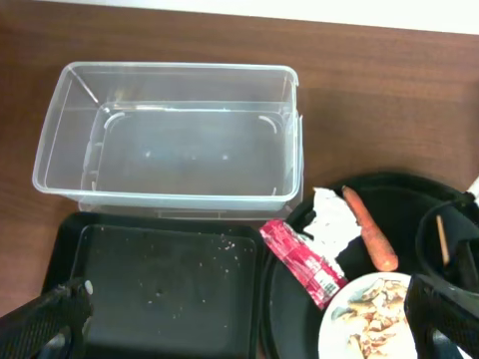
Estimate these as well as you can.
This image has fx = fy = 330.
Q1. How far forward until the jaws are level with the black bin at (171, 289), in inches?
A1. approximately 10.0 inches

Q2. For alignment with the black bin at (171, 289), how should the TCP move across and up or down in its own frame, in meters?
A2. left by 0.107 meters; down by 0.252 meters

